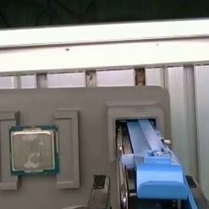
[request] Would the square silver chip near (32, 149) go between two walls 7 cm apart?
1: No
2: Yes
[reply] 2
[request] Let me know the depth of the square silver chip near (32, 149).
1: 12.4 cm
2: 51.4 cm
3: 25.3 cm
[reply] 3
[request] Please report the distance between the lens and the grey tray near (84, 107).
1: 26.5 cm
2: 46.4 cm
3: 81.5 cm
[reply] 1
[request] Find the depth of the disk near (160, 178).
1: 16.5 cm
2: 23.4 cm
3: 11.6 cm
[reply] 3
